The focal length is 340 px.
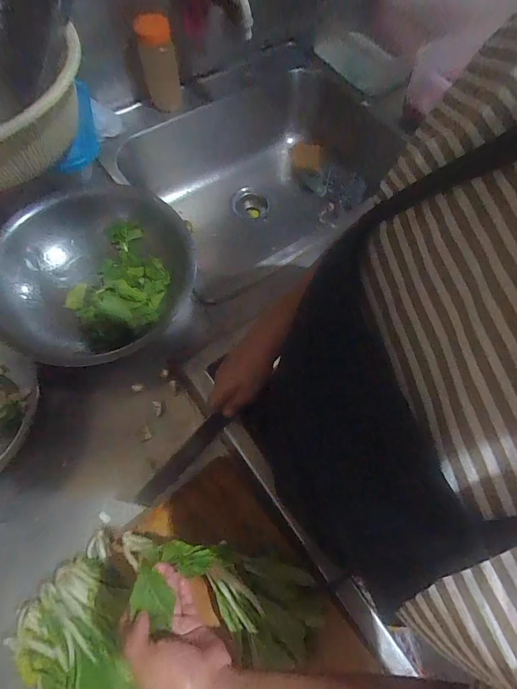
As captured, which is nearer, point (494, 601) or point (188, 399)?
point (494, 601)

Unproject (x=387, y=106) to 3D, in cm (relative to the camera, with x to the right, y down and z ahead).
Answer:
(33.2, -61.0, 87.4)

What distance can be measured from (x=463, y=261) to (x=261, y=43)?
909mm

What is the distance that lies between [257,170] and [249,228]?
0.182m

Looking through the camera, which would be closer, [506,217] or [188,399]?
[506,217]

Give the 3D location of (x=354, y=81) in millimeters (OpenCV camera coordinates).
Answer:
(279, -764, 989)

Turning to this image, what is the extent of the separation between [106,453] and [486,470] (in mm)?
501

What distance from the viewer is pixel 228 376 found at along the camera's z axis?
437 millimetres

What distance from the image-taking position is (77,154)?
0.560 metres

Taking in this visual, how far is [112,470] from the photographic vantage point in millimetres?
505

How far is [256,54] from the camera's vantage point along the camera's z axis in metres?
0.812

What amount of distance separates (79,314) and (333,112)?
37.21 inches

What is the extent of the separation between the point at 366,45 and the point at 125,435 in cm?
119.8

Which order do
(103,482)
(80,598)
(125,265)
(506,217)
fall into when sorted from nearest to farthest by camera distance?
(506,217)
(80,598)
(103,482)
(125,265)

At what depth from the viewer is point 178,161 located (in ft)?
2.885

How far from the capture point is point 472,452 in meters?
0.164

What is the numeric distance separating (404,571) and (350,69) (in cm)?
121.1

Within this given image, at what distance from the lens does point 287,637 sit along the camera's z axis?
38.7 centimetres

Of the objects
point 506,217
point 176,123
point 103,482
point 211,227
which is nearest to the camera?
point 506,217

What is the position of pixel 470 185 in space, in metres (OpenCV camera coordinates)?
(0.117, -0.088, 0.188)

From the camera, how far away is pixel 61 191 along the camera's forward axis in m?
0.551

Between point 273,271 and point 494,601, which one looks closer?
point 494,601

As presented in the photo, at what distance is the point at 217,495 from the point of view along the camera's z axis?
0.459m
